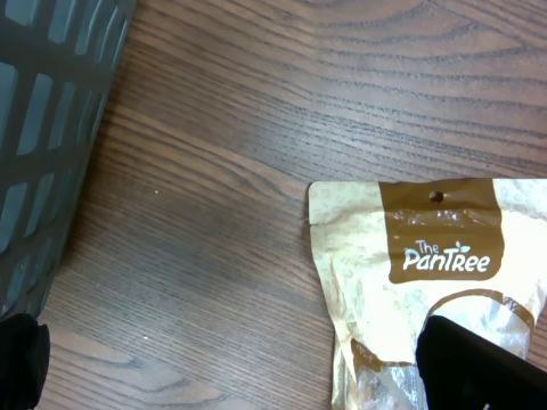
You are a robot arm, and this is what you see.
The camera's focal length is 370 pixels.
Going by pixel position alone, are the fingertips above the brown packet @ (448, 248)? no
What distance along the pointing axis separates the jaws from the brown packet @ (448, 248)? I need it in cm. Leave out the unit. 11.3
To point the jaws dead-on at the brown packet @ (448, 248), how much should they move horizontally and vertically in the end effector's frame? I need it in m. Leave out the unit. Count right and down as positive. 0.135, 0.046
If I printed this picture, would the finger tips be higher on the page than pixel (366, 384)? yes
